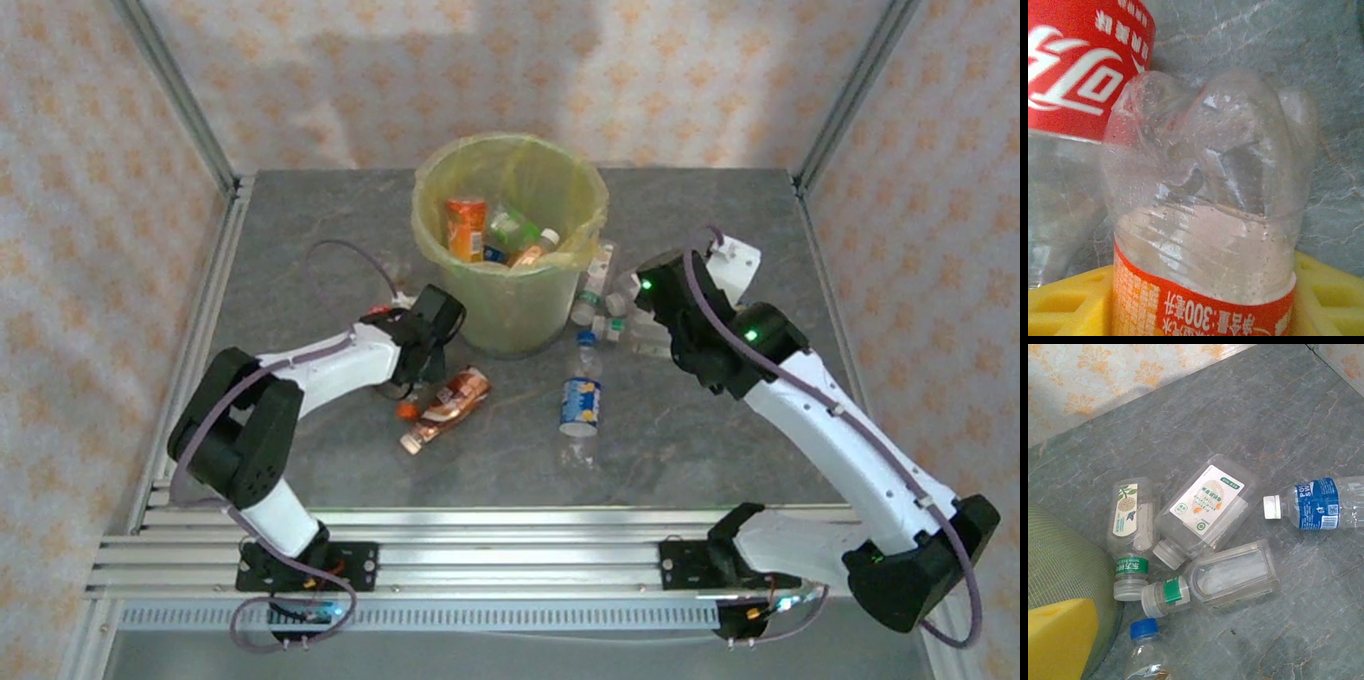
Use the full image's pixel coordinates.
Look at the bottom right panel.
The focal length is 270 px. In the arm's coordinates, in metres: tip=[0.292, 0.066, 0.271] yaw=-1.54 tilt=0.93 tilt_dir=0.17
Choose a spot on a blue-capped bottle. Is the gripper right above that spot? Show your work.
Blue-capped bottle: at (1144, 652)
Going straight down, the gripper lands at: (1273, 637)
Error right in the picture ≈ -0.141 m
Error up in the picture ≈ -0.016 m
Picture right, in the arm's axes = (cos(yaw), sin(yaw)) = (cos(-1.54), sin(-1.54)) = (0.031, -1.000)
Picture up, in the arm's axes = (-sin(yaw), cos(yaw)) = (1.000, 0.031)
Move = error right · picture right + error up · picture up = -0.141 · (0.031, -1.000) + (-0.016) · (1.000, 0.031) = (-0.020, 0.141) m
New position = tip + move = (0.292, 0.066) + (-0.020, 0.141) = (0.272, 0.207) m
Distance to move = √((-0.020)² + 0.141²) = 0.142 m
Lined up (within 0.02 m)? 0.142 ≥ 0.02, so no
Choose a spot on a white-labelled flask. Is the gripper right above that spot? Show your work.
White-labelled flask: at (1204, 505)
Going straight down, the gripper lands at: (1273, 637)
Error right in the picture ≈ -0.075 m
Error up in the picture ≈ 0.154 m
Picture right, in the arm's axes = (cos(yaw), sin(yaw)) = (cos(-1.54), sin(-1.54)) = (0.031, -1.000)
Picture up, in the arm's axes = (-sin(yaw), cos(yaw)) = (1.000, 0.031)
Move = error right · picture right + error up · picture up = -0.075 · (0.031, -1.000) + 0.154 · (1.000, 0.031) = (0.152, 0.080) m
New position = tip + move = (0.292, 0.066) + (0.152, 0.080) = (0.444, 0.146) m
Distance to move = √(0.152² + 0.080²) = 0.172 m
Lined up (within 0.02 m)? 0.172 ≥ 0.02, so no
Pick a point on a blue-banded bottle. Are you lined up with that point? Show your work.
Blue-banded bottle: at (1334, 501)
Going straight down, the gripper lands at: (1273, 637)
Error right in the picture ≈ 0.084 m
Error up in the picture ≈ 0.142 m
Picture right, in the arm's axes = (cos(yaw), sin(yaw)) = (cos(-1.54), sin(-1.54)) = (0.031, -1.000)
Picture up, in the arm's axes = (-sin(yaw), cos(yaw)) = (1.000, 0.031)
Move = error right · picture right + error up · picture up = 0.084 · (0.031, -1.000) + 0.142 · (1.000, 0.031) = (0.145, -0.080) m
New position = tip + move = (0.292, 0.066) + (0.145, -0.080) = (0.437, -0.014) m
Distance to move = √(0.145² + (-0.080)²) = 0.166 m
Lined up (within 0.02 m)? 0.166 ≥ 0.02, so no
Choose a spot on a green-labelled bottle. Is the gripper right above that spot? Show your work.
Green-labelled bottle: at (1131, 537)
Going straight down, the gripper lands at: (1273, 637)
Error right in the picture ≈ -0.168 m
Error up in the picture ≈ 0.114 m
Picture right, in the arm's axes = (cos(yaw), sin(yaw)) = (cos(-1.54), sin(-1.54)) = (0.031, -1.000)
Picture up, in the arm's axes = (-sin(yaw), cos(yaw)) = (1.000, 0.031)
Move = error right · picture right + error up · picture up = -0.168 · (0.031, -1.000) + 0.114 · (1.000, 0.031) = (0.109, 0.172) m
New position = tip + move = (0.292, 0.066) + (0.109, 0.172) = (0.401, 0.238) m
Distance to move = √(0.109² + 0.172²) = 0.204 m
Lined up (within 0.02 m)? 0.204 ≥ 0.02, so no
